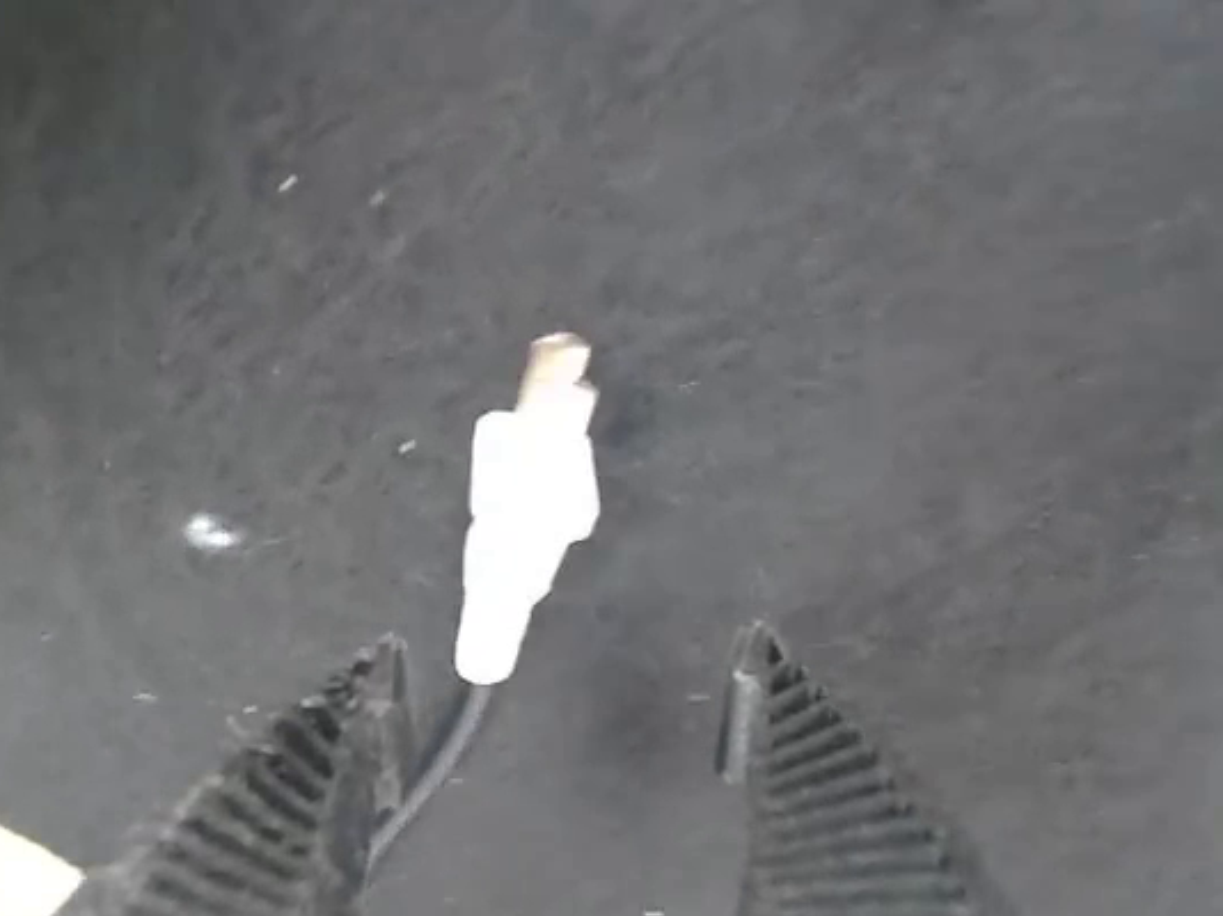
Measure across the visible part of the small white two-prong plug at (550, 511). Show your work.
Actual span ≈ 1.9 cm
Endpoints: (471, 504), (599, 516)
Span in pixels = √((599 − 471)² + (516 − 504)²) = 129 px
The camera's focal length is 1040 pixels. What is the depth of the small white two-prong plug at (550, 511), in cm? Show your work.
Distance from the camera = focal length × actual span ÷ span in pixels = 1040 × 1.9 ÷ 129 = 15.3 cm
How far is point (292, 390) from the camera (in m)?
0.142
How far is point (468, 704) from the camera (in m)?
0.165
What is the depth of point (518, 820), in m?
0.176
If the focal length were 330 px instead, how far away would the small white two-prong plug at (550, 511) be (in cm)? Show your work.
Distance from the camera = focal length × actual span ÷ span in pixels = 330 × 1.9 ÷ 129 = 4.9 cm
